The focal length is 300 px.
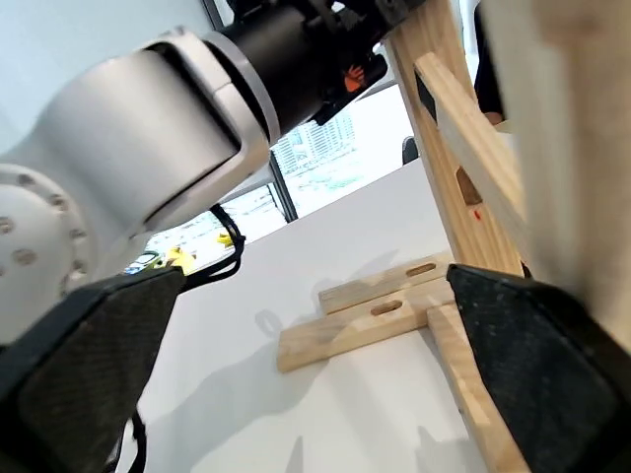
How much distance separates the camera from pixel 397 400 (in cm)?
22.4

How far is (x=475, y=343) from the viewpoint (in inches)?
3.32

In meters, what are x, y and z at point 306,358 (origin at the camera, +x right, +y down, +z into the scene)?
(-0.008, 0.098, 0.280)

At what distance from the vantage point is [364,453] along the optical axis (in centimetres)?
20.2

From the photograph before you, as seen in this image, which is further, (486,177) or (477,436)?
(477,436)

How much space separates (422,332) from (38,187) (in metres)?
0.272

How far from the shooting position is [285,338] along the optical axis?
1.009 ft

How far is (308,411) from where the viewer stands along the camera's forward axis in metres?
0.241

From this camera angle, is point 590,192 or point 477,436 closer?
point 590,192

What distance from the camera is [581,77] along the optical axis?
0.046 meters

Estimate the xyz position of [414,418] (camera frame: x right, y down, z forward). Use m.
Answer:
(0.070, 0.115, 0.210)

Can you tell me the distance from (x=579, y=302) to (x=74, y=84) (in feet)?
0.609

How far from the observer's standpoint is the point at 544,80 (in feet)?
0.168

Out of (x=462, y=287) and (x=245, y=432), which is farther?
(x=245, y=432)

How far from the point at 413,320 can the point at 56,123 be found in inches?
10.62

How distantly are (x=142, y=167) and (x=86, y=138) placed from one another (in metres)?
0.025

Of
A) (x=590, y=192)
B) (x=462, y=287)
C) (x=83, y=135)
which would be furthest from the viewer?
(x=83, y=135)

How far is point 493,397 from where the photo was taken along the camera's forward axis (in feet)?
0.254

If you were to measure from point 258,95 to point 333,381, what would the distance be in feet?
0.723

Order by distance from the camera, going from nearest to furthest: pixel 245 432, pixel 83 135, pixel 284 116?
pixel 83 135, pixel 284 116, pixel 245 432

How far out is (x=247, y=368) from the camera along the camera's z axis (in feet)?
0.985

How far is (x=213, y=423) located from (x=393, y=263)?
24.6 centimetres

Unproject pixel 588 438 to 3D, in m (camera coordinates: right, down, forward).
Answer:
(0.045, 0.030, 0.048)
